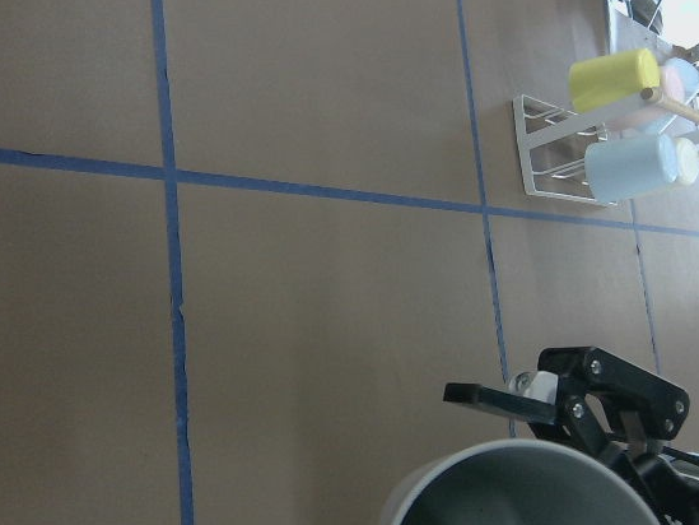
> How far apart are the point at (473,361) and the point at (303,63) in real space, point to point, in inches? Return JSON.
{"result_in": 14.1}
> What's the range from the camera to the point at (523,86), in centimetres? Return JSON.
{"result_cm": 81.6}
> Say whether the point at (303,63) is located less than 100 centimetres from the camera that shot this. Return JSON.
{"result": true}
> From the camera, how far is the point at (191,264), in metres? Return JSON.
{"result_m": 0.452}
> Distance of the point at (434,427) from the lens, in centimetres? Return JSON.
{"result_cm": 59.6}
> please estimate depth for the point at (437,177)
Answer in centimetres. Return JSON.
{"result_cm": 66.3}
